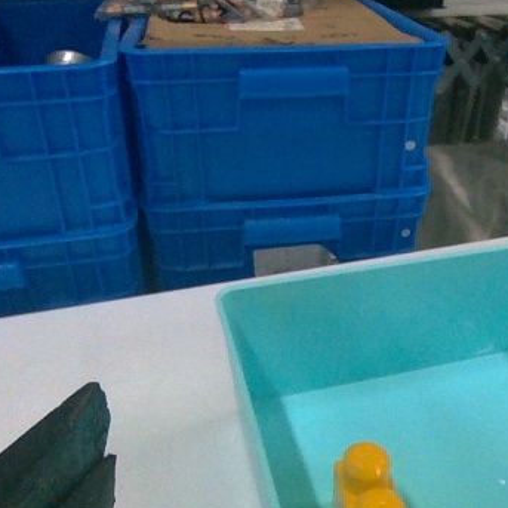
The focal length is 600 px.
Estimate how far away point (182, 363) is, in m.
0.482
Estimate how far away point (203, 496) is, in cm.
37.3
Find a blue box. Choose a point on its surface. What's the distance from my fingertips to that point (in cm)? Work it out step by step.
Where the fingertips would meet: at (358, 391), depth ~ 10.0 cm
Blue box: at (248, 123), depth ~ 59.4 cm
Ahead = object depth - fingertip depth = 59.4 - 10.0 = 49.4 cm
Right of the fingertips ~ -6.7 cm
Down from the fingertips ~ -15.4 cm
Distance = sqrt(ahead**2 + right**2 + down**2) = sqrt(49.4**2 + (-6.7)**2 + (-15.4)**2) = 52.2 cm
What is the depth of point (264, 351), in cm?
42.5
